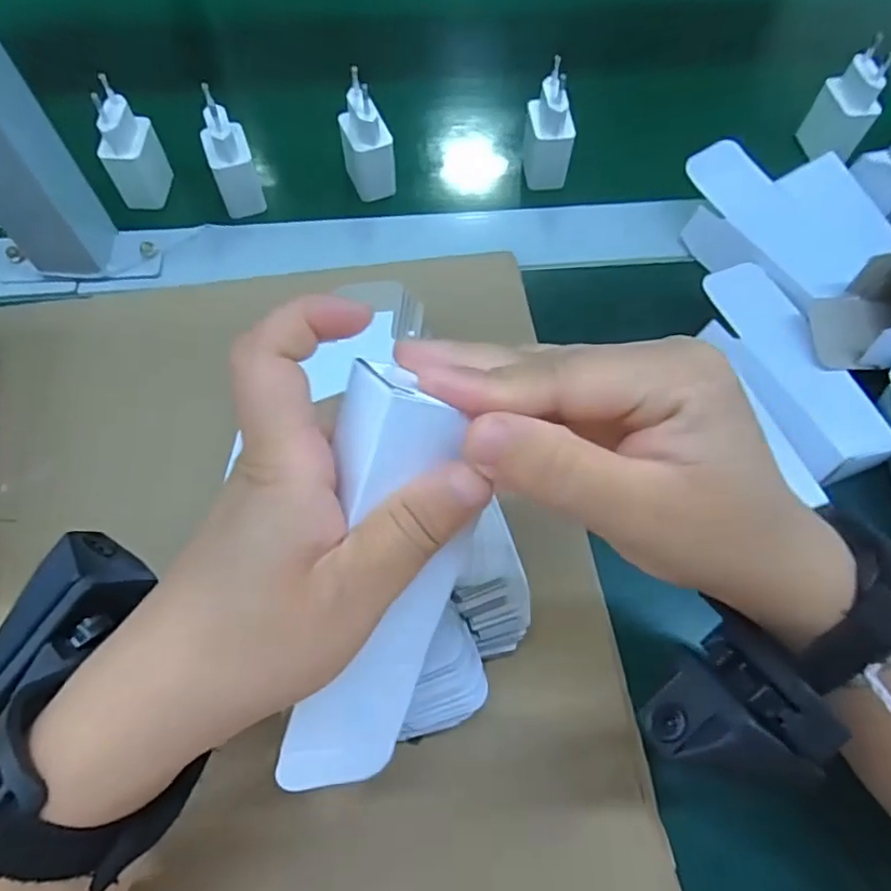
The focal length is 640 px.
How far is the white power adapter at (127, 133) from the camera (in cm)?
42.8
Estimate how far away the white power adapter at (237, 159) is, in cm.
42.4
